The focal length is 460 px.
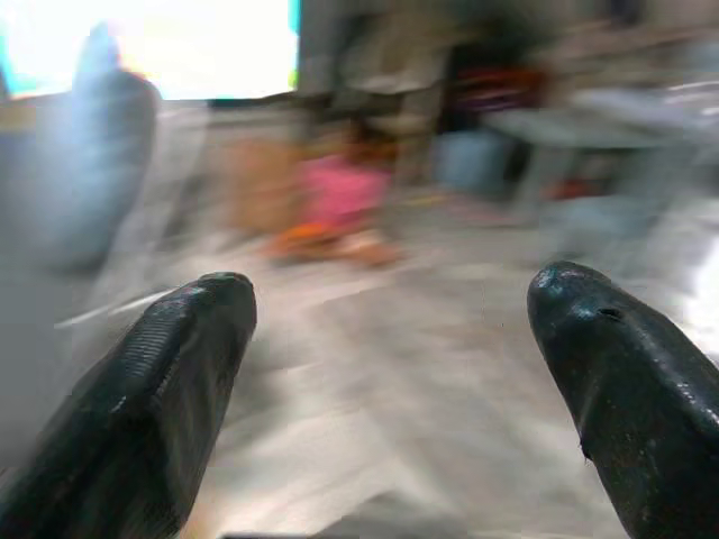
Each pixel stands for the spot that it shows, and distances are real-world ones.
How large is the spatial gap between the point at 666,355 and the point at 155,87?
89.9 cm

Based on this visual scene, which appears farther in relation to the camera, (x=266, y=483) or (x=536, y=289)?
(x=266, y=483)

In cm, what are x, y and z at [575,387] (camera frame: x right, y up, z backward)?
(3.8, -2.1, -8.2)

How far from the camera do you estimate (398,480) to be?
3.235ft

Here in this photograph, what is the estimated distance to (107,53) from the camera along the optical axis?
0.813 metres

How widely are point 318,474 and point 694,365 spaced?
1.019m

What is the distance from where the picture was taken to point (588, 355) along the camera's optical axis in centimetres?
7.7

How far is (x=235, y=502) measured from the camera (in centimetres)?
90.8

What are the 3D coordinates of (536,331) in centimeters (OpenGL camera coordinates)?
(3.7, -1.3, -9.7)

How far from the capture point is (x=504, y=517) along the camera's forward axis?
92.9 cm

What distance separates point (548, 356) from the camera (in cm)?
9.1

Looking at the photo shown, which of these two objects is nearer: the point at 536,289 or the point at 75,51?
the point at 536,289

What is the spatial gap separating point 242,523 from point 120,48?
2.952ft

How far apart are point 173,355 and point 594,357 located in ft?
0.215

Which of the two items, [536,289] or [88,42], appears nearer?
[536,289]

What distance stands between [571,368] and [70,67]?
0.974 metres

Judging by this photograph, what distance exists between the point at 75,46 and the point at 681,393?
0.987 m

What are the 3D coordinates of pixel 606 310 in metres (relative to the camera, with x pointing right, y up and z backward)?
(0.040, -0.007, -0.075)

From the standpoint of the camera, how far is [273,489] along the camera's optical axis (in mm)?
941

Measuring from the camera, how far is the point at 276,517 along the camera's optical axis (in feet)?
2.928

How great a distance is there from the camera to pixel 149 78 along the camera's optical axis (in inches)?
31.65
